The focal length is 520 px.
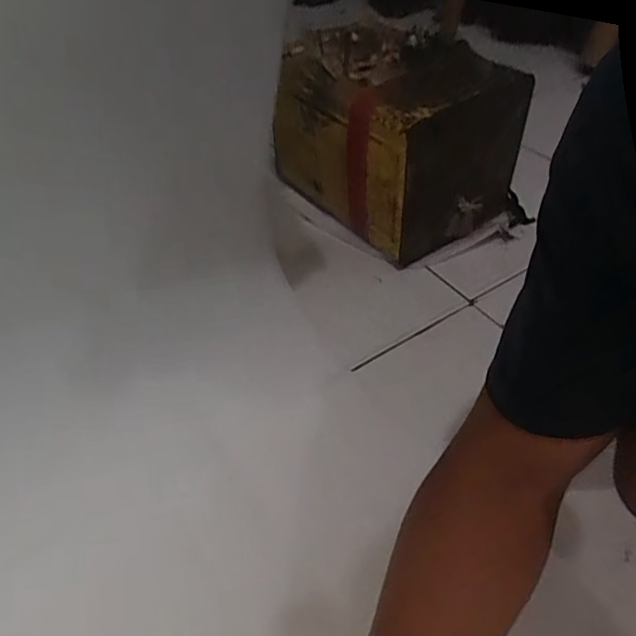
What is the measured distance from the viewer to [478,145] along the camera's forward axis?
0.748m

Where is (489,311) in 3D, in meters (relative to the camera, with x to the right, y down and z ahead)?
(0.241, -0.010, 0.735)

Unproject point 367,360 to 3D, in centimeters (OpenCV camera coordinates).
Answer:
(6.5, 5.6, 69.2)

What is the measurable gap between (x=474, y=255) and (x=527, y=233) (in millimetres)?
103

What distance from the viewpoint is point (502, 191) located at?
83.4 cm

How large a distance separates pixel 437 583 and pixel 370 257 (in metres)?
0.580

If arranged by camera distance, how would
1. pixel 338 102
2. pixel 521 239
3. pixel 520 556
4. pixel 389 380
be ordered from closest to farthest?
pixel 520 556, pixel 389 380, pixel 338 102, pixel 521 239

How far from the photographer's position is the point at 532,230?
2.814ft

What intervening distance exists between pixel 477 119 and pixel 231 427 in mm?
523

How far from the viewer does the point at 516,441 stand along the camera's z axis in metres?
0.332

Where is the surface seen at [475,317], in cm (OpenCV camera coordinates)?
(21.9, -0.1, 72.9)

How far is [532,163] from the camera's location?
82.1cm

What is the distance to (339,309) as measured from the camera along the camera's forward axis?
75.3cm

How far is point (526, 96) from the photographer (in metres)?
0.739

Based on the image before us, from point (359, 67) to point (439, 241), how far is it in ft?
0.937

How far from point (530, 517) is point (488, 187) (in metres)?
0.593

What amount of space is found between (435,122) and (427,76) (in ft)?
0.395

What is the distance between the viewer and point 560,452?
12.90 inches

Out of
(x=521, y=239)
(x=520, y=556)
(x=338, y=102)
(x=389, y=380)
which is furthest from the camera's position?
(x=521, y=239)

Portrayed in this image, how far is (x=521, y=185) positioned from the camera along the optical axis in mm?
841

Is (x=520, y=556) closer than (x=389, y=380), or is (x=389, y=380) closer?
(x=520, y=556)

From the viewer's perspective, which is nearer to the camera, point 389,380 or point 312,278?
point 389,380
